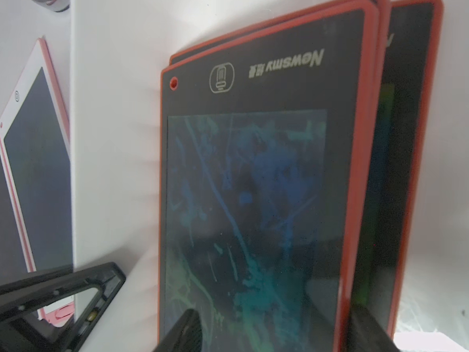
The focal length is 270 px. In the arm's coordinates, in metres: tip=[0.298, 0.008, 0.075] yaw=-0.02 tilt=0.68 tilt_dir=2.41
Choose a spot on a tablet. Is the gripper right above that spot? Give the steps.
Tablet: at (269, 101)
Where the gripper would land: (266, 299)
Offset right in the picture ≈ 0.000 m
Offset up in the picture ≈ 0.075 m
Picture right, in the arm's axes = (cos(yaw), sin(yaw)) = (cos(-0.02), sin(-0.02)) = (1.000, -0.020)
Picture up, in the arm's axes = (-sin(yaw), cos(yaw)) = (0.020, 1.000)
Move = offset right * picture right + offset up * picture up = 0.000 * (1.000, -0.020) + 0.075 * (0.020, 1.000) = (0.002, 0.075) m
Goal = tip + move = (0.298, 0.008) + (0.002, 0.075) = (0.300, 0.083) m
Distance to move = sqrt(0.002^2 + 0.075^2) = 0.075 m
Lined up (within 0.02 m)? 0.075 >= 0.02, so no
